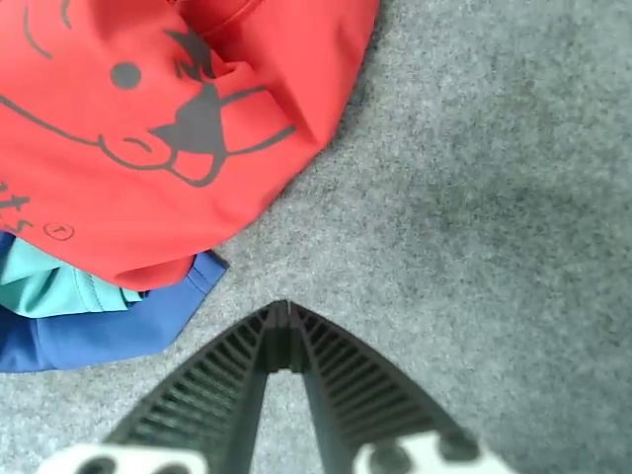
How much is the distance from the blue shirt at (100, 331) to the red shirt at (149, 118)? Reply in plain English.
Looks like 12.4 centimetres.
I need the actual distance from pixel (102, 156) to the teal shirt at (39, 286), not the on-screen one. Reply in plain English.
Around 8.9 centimetres, point to point.
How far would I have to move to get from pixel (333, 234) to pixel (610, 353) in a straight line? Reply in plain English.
Roughly 13.7 centimetres.
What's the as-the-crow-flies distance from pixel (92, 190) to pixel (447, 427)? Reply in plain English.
About 15.7 centimetres.
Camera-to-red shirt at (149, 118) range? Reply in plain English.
15.7 centimetres, roughly.
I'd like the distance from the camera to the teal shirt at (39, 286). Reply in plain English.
It's about 21.6 centimetres away.
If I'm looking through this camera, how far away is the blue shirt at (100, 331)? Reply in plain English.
Somewhere near 22.7 centimetres.
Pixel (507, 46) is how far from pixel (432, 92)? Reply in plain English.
About 4.0 centimetres.
